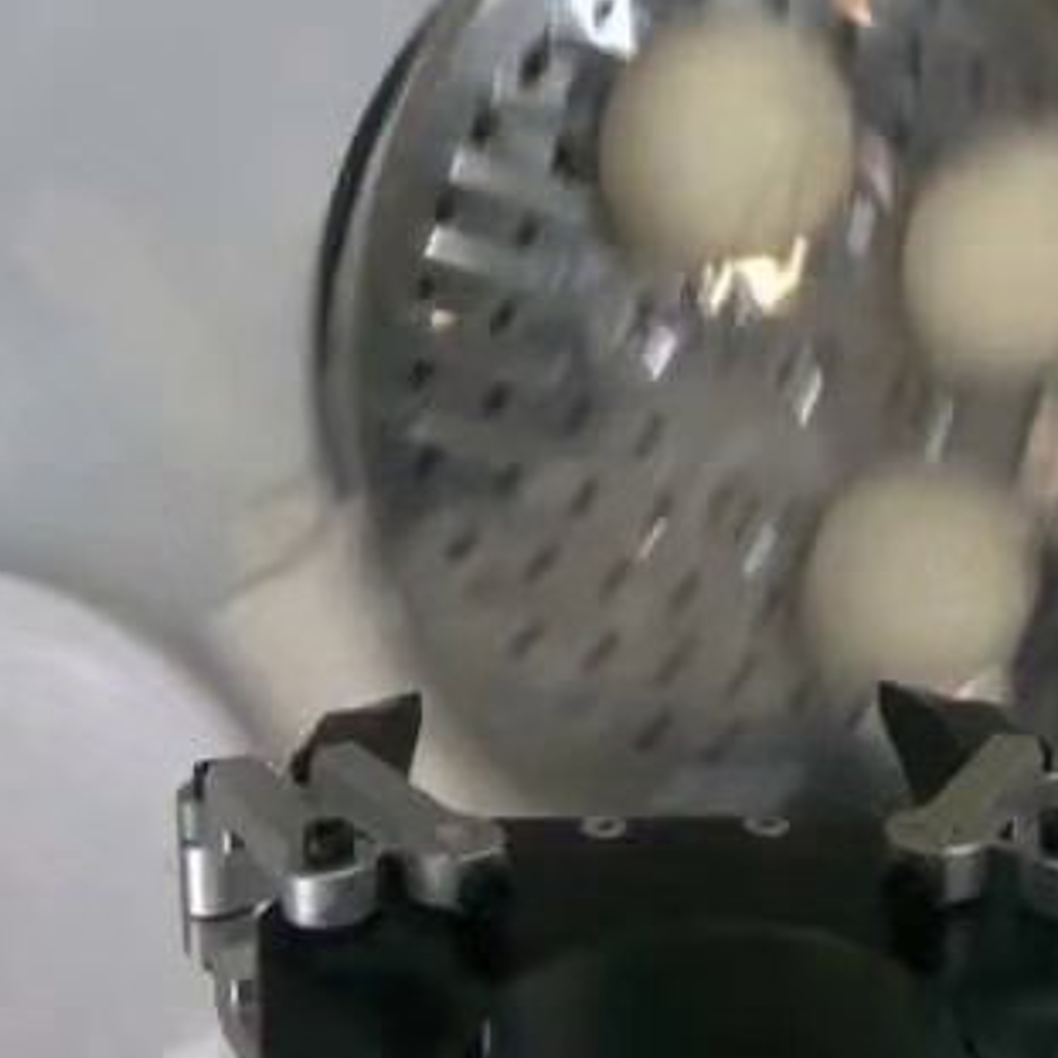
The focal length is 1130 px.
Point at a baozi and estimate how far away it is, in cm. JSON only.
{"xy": [722, 137], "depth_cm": 31.1}
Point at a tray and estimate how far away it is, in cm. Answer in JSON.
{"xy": [535, 454], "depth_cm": 33.6}
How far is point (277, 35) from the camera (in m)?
0.434
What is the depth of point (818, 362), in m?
0.358
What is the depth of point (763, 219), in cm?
32.2
